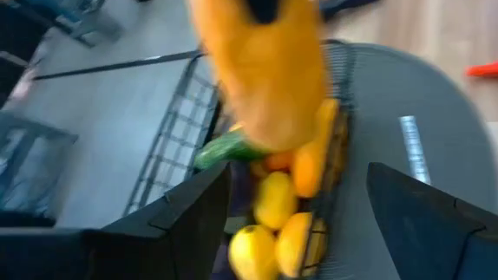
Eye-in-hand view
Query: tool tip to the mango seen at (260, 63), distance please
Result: 2.8 in
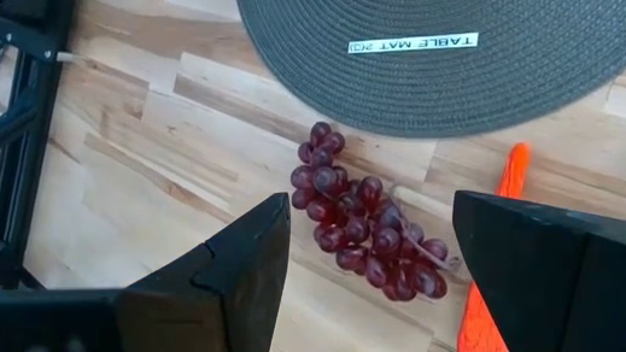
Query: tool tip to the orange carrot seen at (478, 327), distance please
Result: 7.6 in
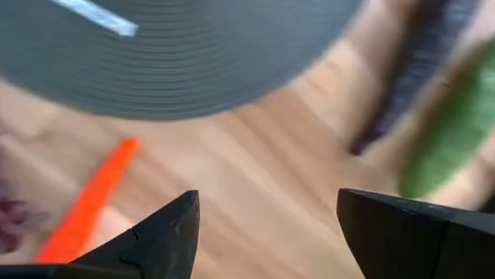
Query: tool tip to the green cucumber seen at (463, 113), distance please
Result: 8.5 in
